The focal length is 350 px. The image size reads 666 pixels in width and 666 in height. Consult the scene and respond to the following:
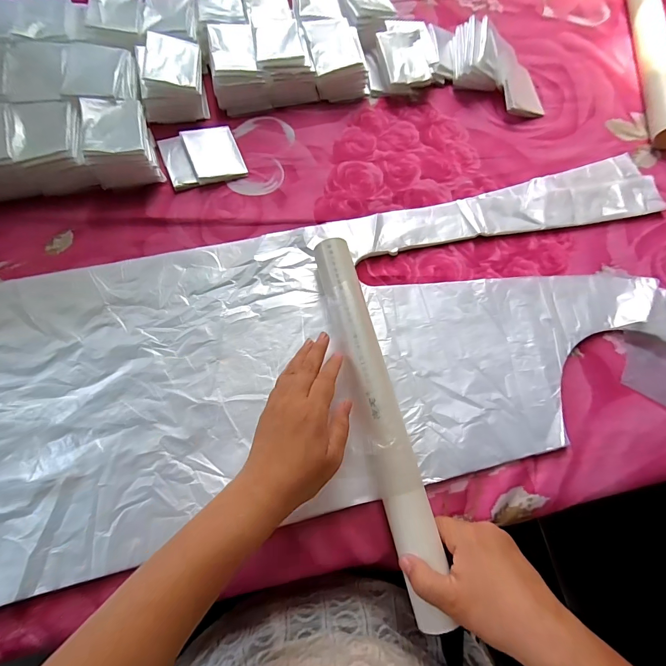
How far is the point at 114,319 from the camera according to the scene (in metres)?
0.380

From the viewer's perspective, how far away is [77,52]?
431 mm

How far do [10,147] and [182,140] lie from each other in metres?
0.178

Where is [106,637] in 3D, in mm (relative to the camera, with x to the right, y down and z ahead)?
(-143, 192, 223)

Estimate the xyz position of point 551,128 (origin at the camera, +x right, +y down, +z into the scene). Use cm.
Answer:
(30.8, -28.9, 50.1)

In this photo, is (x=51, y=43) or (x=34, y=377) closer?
(x=34, y=377)

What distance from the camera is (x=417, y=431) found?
35.3cm

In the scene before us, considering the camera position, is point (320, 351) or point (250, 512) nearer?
point (250, 512)

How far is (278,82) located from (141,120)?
0.183 metres

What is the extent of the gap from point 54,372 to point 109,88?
33.5 cm

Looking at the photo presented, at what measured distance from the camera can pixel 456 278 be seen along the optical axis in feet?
1.374

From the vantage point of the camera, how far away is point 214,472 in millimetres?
336

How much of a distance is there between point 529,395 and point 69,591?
18.28 inches

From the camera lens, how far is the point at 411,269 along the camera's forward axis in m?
0.422

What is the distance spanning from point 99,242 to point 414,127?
43.4 centimetres

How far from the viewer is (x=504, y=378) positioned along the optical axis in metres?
0.375

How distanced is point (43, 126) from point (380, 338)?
0.445m

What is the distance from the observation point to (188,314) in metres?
0.385

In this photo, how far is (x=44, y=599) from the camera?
0.997 feet

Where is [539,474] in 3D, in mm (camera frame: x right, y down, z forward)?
(204, 140, 350)

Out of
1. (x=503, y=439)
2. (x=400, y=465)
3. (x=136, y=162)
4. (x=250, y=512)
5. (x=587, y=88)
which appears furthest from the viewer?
(x=587, y=88)

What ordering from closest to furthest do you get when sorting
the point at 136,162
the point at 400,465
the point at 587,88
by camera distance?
the point at 400,465 → the point at 136,162 → the point at 587,88

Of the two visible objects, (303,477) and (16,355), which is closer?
(303,477)
